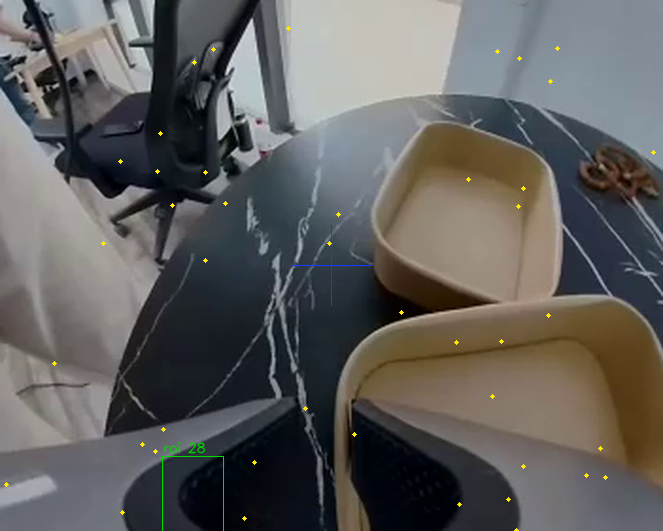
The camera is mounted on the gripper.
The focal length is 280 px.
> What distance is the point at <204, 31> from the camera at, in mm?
572
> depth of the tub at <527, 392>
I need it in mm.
131
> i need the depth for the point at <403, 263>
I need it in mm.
151
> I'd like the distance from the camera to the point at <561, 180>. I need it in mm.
269
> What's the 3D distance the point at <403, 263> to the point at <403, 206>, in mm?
91
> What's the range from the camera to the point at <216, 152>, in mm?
848
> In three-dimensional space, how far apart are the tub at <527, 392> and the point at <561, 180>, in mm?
268
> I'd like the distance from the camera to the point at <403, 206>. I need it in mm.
227
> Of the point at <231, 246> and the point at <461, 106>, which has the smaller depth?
point at <231, 246>
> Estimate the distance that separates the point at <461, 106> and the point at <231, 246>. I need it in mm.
369
